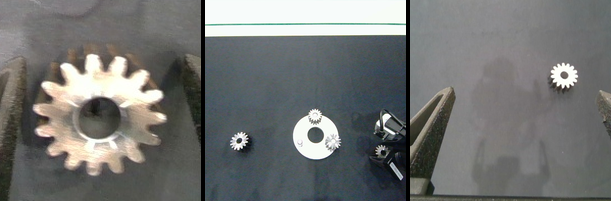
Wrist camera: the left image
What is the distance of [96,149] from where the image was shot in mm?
109

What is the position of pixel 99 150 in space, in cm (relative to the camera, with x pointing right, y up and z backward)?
(-0.1, -1.6, -10.9)

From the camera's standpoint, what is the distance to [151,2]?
12.0cm

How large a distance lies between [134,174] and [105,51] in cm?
5.4

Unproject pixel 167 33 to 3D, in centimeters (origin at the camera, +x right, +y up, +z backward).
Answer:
(2.4, 2.5, -12.4)

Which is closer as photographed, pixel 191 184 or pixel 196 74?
pixel 196 74

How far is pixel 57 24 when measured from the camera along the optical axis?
0.120 metres

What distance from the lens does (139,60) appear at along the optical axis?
12.6 cm

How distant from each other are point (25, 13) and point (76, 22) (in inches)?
0.74

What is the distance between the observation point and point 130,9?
0.120 metres

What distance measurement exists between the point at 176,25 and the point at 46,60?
5.0 cm

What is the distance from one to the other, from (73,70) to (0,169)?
3.6 centimetres

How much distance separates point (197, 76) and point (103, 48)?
0.117 feet

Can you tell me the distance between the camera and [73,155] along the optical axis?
0.359ft

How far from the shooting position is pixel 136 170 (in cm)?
14.3

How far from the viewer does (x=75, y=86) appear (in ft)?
0.331

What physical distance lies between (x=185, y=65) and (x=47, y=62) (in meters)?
0.051

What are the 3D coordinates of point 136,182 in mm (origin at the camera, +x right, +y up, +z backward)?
(15, -35, -145)

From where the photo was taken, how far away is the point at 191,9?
12.2 centimetres
